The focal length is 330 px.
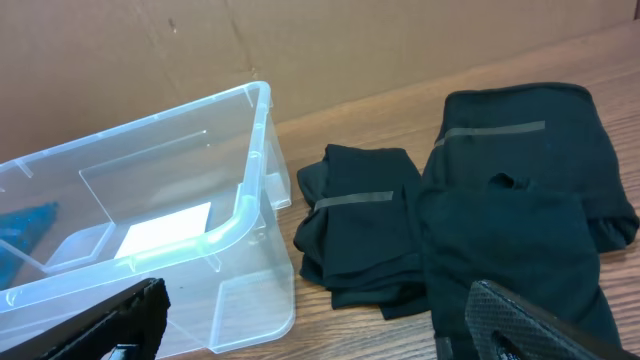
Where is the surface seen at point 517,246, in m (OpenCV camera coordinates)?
(0.135, 0.046, 0.216)

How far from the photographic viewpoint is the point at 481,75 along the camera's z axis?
0.552 metres

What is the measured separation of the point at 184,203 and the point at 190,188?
0.081ft

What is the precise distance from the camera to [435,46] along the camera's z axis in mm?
573

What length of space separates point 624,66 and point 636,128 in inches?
6.72

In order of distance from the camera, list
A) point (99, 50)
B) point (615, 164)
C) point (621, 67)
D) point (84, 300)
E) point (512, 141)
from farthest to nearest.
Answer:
point (99, 50) → point (621, 67) → point (512, 141) → point (615, 164) → point (84, 300)

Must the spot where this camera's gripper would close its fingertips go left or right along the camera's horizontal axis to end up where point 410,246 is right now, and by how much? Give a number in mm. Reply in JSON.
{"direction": "right", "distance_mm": 77}

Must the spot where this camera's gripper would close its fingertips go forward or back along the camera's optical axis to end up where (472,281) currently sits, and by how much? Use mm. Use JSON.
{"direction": "forward", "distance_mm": 121}

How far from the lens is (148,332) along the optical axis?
3.35 inches

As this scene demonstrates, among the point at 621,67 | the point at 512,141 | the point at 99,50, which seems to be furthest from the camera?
the point at 99,50

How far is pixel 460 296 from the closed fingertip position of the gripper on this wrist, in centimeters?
15.9

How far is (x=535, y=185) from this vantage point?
248 mm

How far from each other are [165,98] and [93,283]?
0.493 m

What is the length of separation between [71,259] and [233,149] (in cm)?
27.2

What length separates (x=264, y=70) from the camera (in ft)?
1.917

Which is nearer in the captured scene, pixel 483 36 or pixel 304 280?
pixel 304 280

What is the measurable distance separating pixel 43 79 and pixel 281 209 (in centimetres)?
52.2

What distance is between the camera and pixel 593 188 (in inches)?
9.85

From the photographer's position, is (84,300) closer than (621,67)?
Yes

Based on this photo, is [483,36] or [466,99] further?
[483,36]

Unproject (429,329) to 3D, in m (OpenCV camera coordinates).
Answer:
(0.084, 0.112, 0.240)

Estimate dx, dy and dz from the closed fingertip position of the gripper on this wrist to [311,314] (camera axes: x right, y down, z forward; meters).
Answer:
(-0.005, 0.082, 0.183)

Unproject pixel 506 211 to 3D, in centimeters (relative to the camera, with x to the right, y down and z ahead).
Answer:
(13.3, 2.3, 22.7)

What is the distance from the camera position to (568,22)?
0.561 metres

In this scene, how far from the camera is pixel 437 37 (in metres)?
0.565

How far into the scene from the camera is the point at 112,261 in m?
0.188

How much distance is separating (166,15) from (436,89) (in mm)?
468
